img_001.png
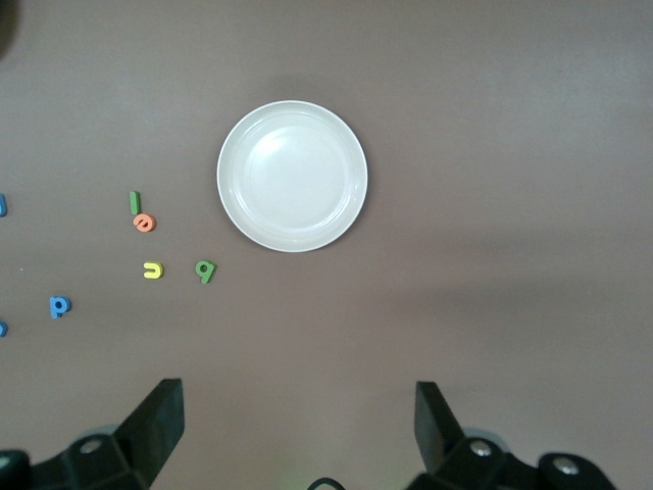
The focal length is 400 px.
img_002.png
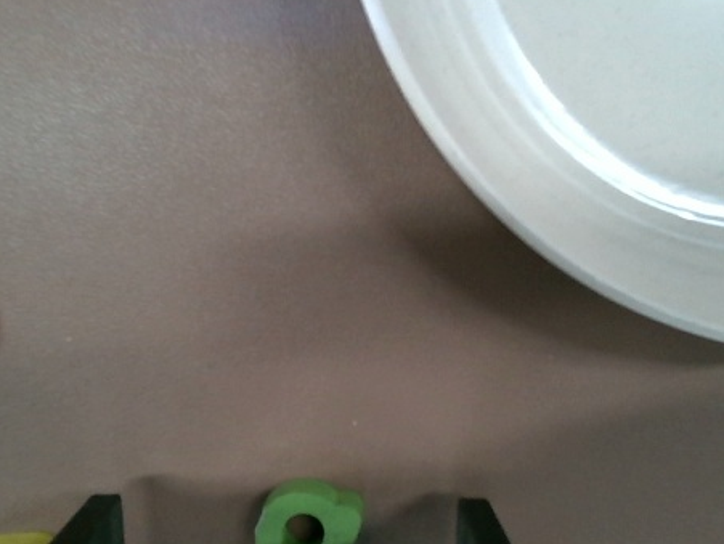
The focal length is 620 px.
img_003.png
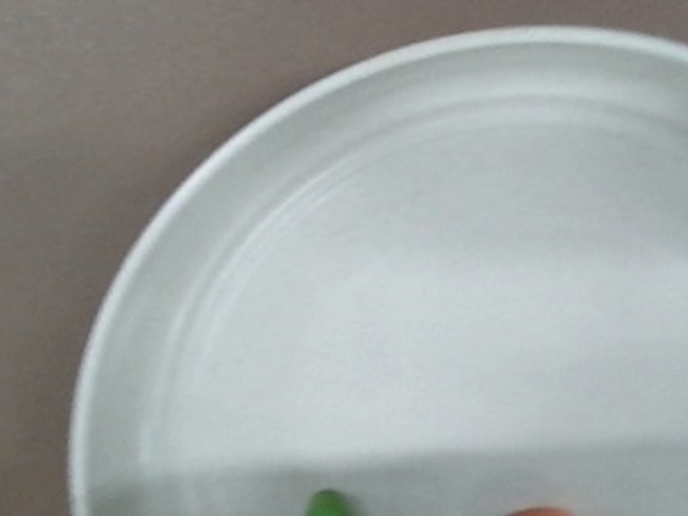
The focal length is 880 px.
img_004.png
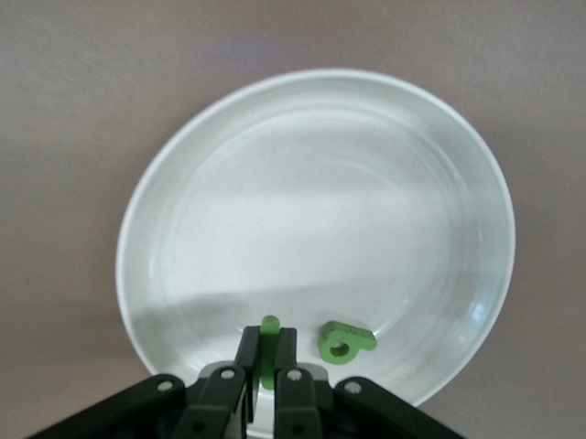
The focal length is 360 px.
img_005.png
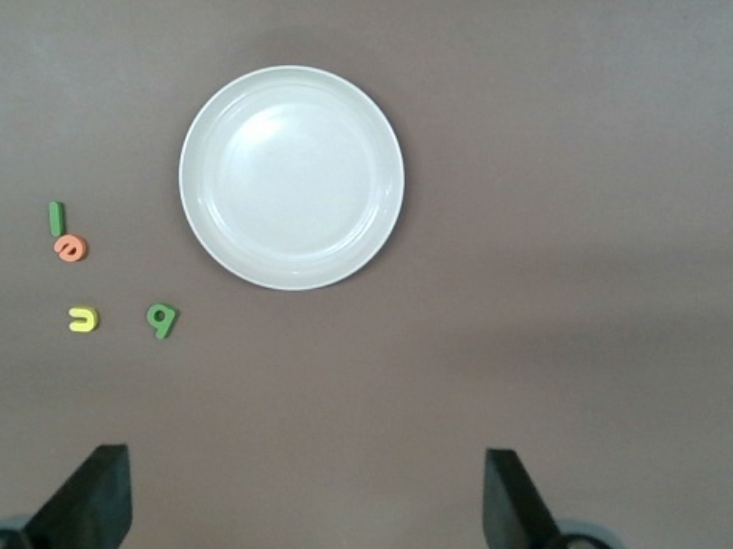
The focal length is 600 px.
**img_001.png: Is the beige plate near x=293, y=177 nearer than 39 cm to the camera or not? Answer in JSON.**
{"estimate": false}

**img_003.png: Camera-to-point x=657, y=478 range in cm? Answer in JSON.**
{"estimate_cm": 20.3}

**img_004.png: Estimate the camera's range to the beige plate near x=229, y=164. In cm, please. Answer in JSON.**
{"estimate_cm": 17.0}

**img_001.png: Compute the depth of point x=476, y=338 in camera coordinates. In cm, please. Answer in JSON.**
{"estimate_cm": 59.6}

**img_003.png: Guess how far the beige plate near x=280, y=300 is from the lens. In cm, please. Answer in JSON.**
{"estimate_cm": 20.0}

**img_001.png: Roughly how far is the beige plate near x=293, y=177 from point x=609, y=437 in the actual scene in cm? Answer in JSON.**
{"estimate_cm": 64.9}

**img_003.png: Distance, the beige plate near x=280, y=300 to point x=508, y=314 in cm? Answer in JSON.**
{"estimate_cm": 5.2}

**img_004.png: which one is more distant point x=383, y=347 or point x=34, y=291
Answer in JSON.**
{"estimate": "point x=383, y=347"}

